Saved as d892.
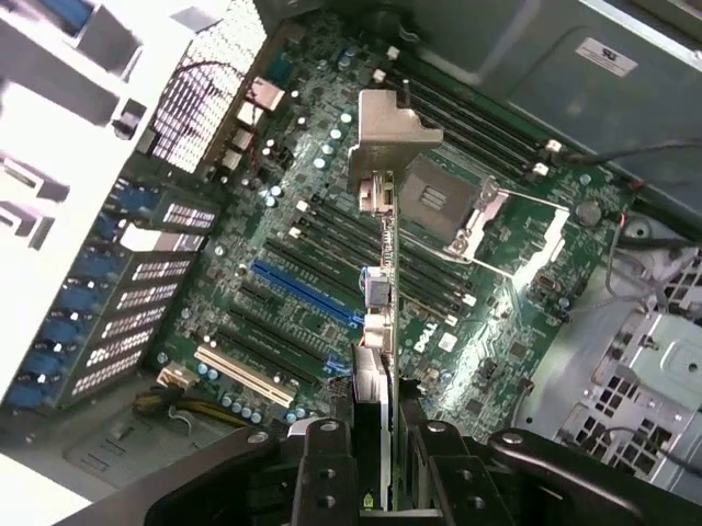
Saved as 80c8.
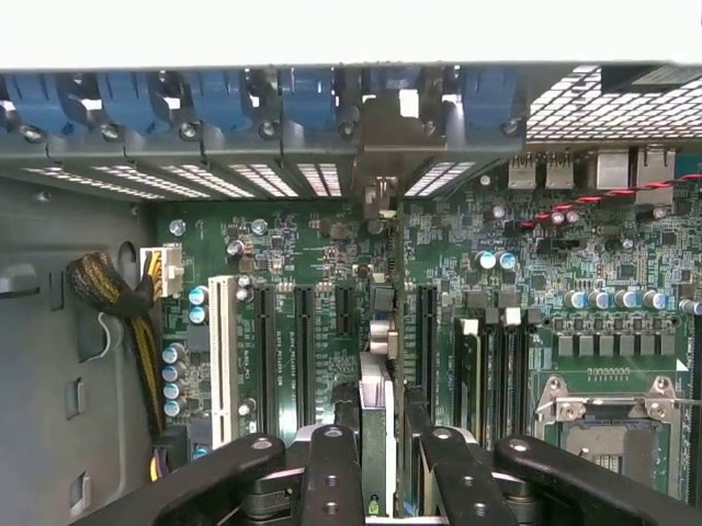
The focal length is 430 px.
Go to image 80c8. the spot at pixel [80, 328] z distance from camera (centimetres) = 16.7
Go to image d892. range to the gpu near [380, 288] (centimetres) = 14.8
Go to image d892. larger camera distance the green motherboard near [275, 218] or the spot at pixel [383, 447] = green motherboard near [275, 218]
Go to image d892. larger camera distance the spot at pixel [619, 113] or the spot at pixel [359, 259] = spot at pixel [359, 259]
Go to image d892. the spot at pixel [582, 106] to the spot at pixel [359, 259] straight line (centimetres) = 18.9
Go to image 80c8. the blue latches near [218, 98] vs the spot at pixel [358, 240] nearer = blue latches near [218, 98]
